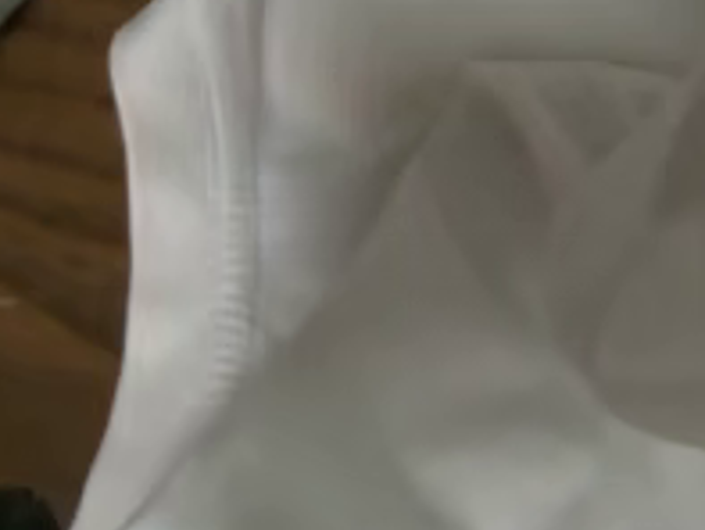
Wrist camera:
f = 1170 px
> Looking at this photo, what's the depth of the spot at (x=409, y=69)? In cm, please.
21.6
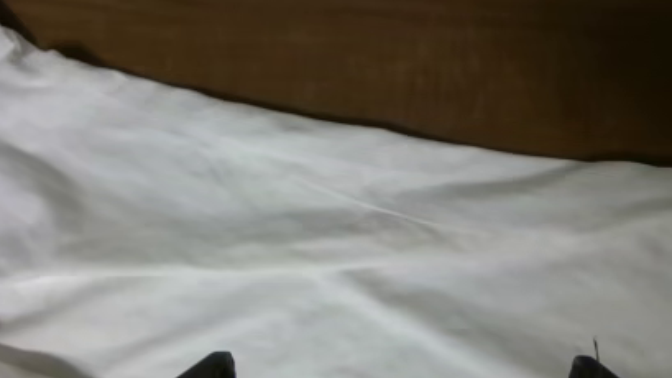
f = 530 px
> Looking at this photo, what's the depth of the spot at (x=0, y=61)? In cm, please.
33.9
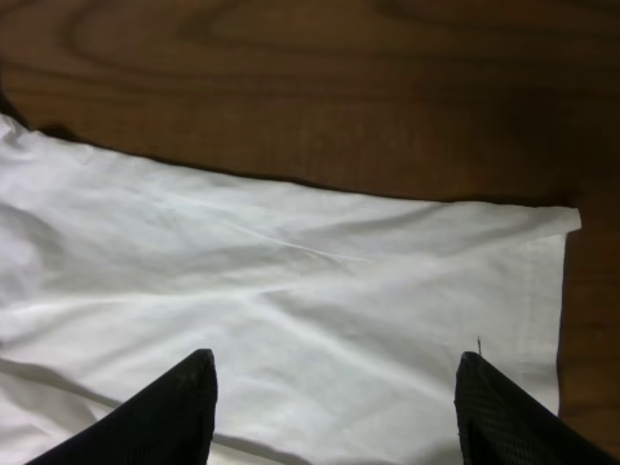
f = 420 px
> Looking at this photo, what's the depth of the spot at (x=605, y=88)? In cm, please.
22.6
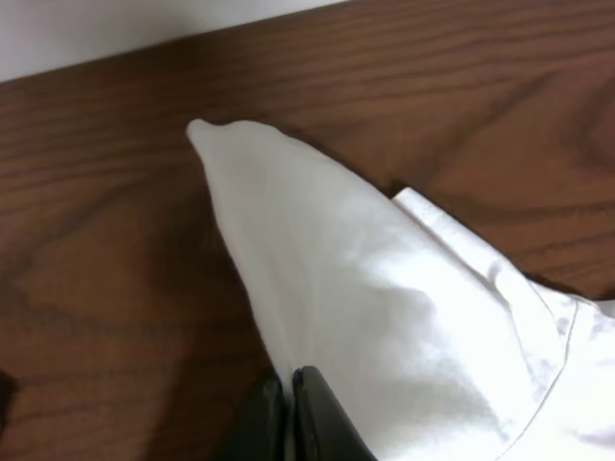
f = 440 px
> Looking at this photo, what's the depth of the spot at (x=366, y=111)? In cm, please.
21.8
